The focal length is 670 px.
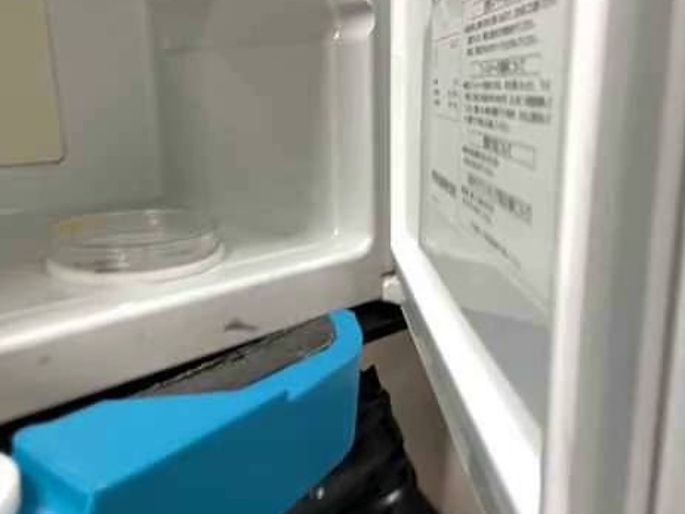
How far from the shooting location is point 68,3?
455mm

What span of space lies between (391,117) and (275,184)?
10.3 centimetres

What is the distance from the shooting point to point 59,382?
0.27 metres

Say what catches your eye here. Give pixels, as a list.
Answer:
- cabinet door [490,209]
- petri dish [133,249]

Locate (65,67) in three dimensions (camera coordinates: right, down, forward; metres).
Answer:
(-0.193, -0.132, 0.464)

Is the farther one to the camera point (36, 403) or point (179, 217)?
point (179, 217)

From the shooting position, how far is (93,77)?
47.7 centimetres

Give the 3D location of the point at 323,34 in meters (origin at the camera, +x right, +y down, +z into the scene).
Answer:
(-0.011, -0.126, 0.376)

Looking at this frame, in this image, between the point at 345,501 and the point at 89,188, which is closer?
the point at 345,501

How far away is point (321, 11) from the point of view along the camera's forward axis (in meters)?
0.37

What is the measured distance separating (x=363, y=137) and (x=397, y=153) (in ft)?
0.08

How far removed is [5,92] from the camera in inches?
17.45

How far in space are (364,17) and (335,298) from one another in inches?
5.91

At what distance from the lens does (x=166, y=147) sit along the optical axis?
51.0cm

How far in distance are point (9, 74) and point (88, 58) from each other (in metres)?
0.05

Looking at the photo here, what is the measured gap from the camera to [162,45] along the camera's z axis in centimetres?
48.7

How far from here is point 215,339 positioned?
1.032ft
